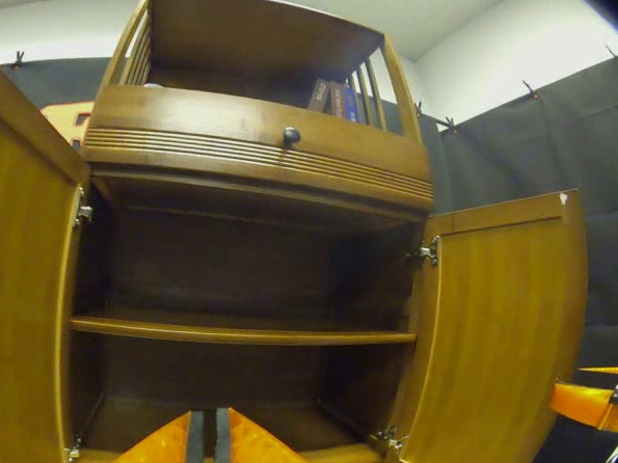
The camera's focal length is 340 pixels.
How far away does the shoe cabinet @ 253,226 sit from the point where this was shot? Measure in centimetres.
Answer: 83.8 centimetres
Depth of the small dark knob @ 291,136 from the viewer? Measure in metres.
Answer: 0.486 metres
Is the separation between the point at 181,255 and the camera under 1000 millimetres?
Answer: Yes
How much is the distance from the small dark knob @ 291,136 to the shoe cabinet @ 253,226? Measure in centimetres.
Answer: 40.0 centimetres
